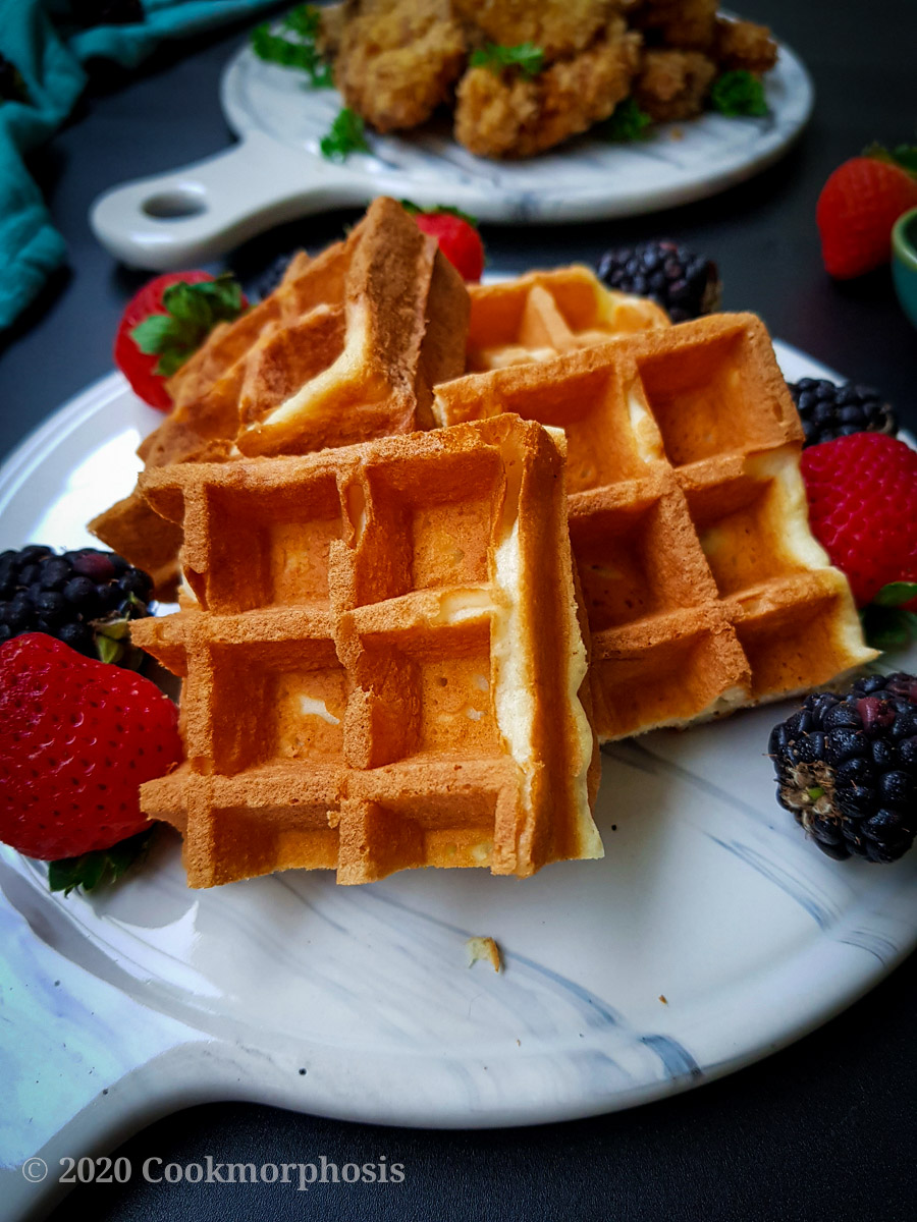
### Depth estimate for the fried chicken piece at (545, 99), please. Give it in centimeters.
32.1

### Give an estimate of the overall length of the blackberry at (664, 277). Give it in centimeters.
3.1

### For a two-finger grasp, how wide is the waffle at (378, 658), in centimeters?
7.9

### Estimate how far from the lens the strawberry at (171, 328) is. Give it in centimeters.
25.1

